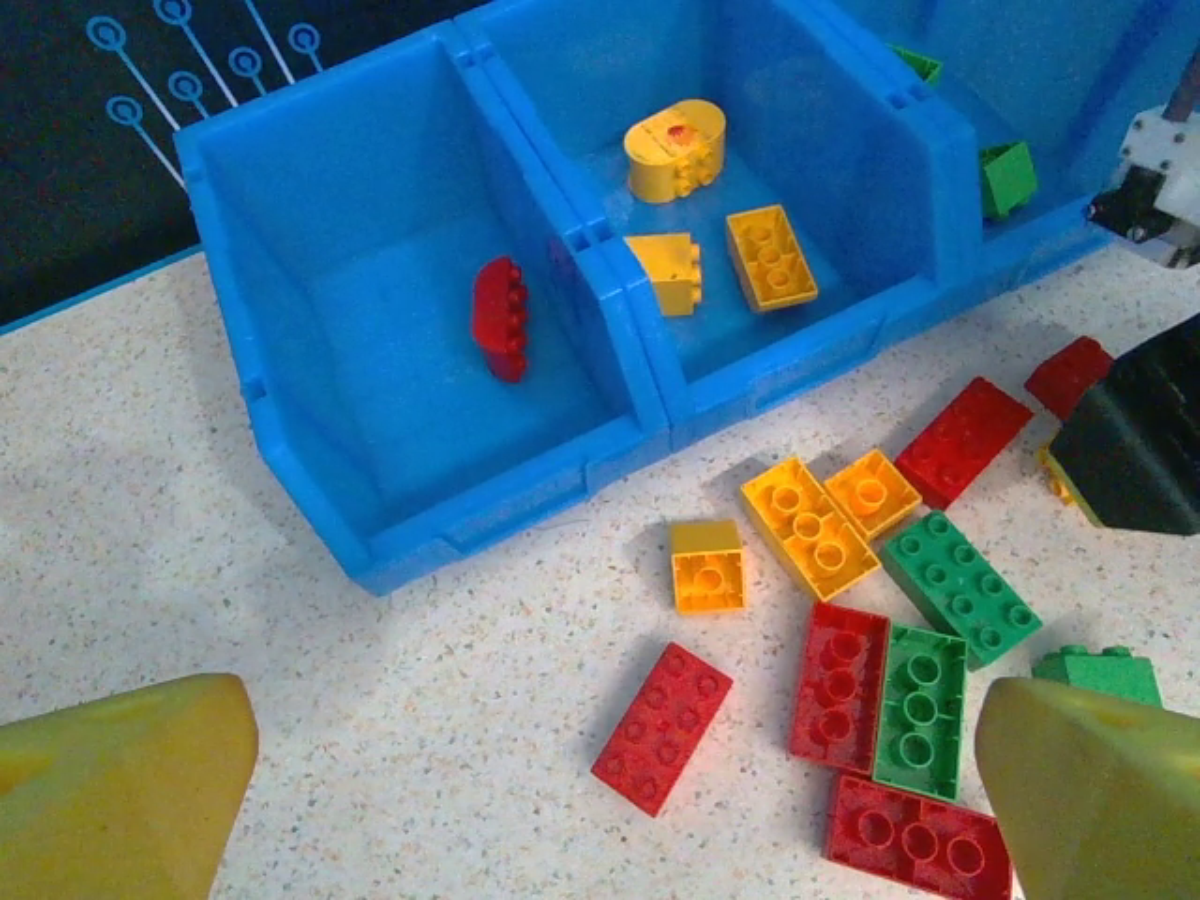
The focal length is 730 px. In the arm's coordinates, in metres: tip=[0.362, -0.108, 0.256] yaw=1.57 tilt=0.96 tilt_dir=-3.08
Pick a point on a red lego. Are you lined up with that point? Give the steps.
Red lego: at (647, 750)
Where the gripper would land, going straight down: (661, 798)
Error right in the image ≈ -0.005 m
Error up in the image ≈ 0.018 m
Image right, in the arm's axes = (cos(yaw), sin(yaw)) = (cos(1.57), sin(1.57)) = (0.001, 1.000)
Image up, in the arm's axes = (-sin(yaw), cos(yaw)) = (-1.000, 0.001)
Move = error right × image right + error up × image up = -0.005 × (0.001, 1.000) + 0.018 × (-1.000, 0.001) = (-0.018, -0.005) m
Goal = tip + move = (0.362, -0.108) + (-0.018, -0.005) = (0.344, -0.113) m
Distance to move = √((-0.018)² + (-0.005)²) = 0.019 m
Lined up (within 0.02 m)? 0.019 < 0.02, so yes
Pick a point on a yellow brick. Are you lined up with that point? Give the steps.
Yellow brick: at (876, 497)
Where the gripper would land, going straight down: (661, 798)
Error right in the image ≈ 0.103 m
Error up in the image ≈ 0.127 m
Image right, in the arm's axes = (cos(yaw), sin(yaw)) = (cos(1.57), sin(1.57)) = (0.001, 1.000)
Image up, in the arm's axes = (-sin(yaw), cos(yaw)) = (-1.000, 0.001)
Move = error right × image right + error up × image up = 0.103 × (0.001, 1.000) + 0.127 × (-1.000, 0.001) = (-0.127, 0.103) m
Goal = tip + move = (0.362, -0.108) + (-0.127, 0.103) = (0.235, -0.005) m
Distance to move = √((-0.127)² + 0.103²) = 0.164 m
Lined up (within 0.02 m)? 0.164 ≥ 0.02, so no
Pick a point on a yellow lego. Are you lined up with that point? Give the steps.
Yellow lego: at (797, 516)
Where the gripper would land, going straight down: (661, 798)
Error right in the image ≈ 0.065 m
Error up in the image ≈ 0.116 m
Image right, in the arm's axes = (cos(yaw), sin(yaw)) = (cos(1.57), sin(1.57)) = (0.001, 1.000)
Image up, in the arm's axes = (-sin(yaw), cos(yaw)) = (-1.000, 0.001)
Move = error right × image right + error up × image up = 0.065 × (0.001, 1.000) + 0.116 × (-1.000, 0.001) = (-0.116, 0.065) m
Goal = tip + move = (0.362, -0.108) + (-0.116, 0.065) = (0.246, -0.043) m
Distance to move = √((-0.116)² + 0.065²) = 0.133 m
Lined up (within 0.02 m)? 0.133 ≥ 0.02, so no
